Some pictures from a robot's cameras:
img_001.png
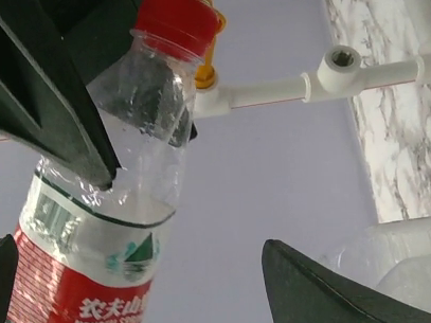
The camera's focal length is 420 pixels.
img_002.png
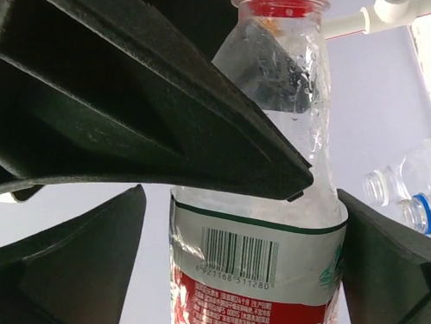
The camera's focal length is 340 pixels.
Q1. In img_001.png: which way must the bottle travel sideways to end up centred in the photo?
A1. right

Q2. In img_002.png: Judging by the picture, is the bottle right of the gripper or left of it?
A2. right

